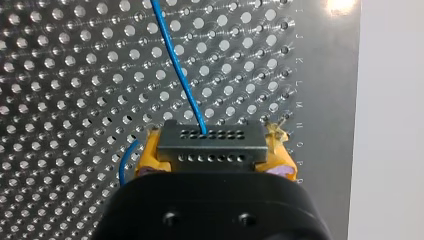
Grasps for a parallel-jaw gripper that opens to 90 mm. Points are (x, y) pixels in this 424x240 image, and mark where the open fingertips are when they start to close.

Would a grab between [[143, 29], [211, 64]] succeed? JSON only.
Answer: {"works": true}

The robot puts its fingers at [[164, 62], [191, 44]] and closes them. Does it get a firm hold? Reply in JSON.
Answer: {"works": true}

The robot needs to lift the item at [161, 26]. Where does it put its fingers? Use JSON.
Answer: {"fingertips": [[155, 52], [185, 33]]}

